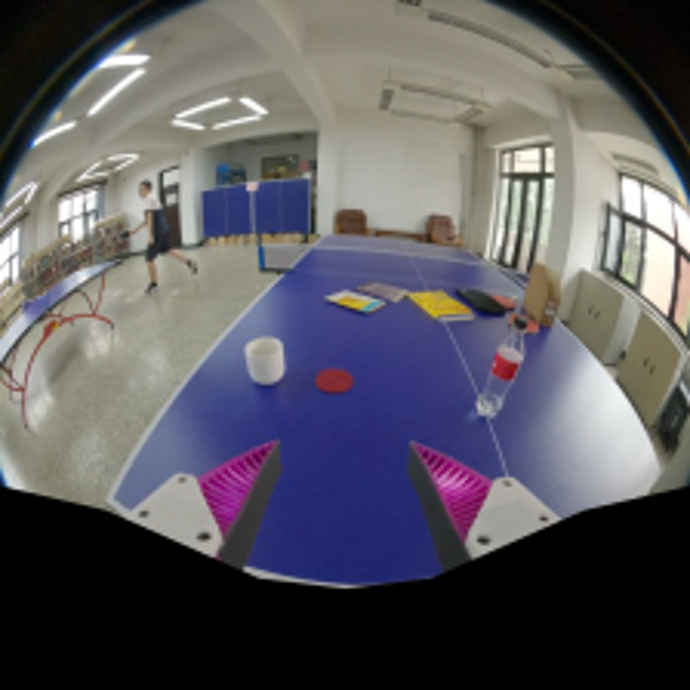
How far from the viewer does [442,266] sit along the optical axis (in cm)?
176.8

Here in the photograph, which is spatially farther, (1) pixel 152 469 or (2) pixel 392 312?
(2) pixel 392 312

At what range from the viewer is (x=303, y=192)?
5.545 meters

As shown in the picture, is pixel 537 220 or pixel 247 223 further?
pixel 247 223

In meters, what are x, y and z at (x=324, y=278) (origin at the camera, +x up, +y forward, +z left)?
(0.336, 1.356, 0.105)

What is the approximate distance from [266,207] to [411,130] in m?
4.089

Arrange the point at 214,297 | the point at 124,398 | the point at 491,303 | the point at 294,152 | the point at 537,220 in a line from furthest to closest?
the point at 294,152, the point at 537,220, the point at 214,297, the point at 124,398, the point at 491,303

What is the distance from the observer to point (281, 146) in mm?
6747

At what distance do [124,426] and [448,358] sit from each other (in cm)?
197.0

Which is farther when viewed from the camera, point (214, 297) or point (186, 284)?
point (186, 284)

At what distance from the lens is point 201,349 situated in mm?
2125

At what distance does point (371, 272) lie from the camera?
148.9cm

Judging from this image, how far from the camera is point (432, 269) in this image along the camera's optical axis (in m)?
1.657

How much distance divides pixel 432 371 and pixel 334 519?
47.1 centimetres

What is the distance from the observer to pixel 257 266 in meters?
4.383

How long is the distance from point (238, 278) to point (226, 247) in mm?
2946

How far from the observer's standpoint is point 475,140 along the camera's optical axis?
185.61 inches

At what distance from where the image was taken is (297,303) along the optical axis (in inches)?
42.02

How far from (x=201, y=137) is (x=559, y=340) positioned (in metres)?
8.350

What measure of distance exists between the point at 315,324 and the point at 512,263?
5.503 metres

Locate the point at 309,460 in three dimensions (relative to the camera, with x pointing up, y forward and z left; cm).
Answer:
(-20.9, 45.0, 6.4)

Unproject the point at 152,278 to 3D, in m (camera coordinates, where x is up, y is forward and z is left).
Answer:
(1.061, 3.439, 3.132)

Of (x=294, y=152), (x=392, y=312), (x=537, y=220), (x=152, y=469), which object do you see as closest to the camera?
(x=152, y=469)
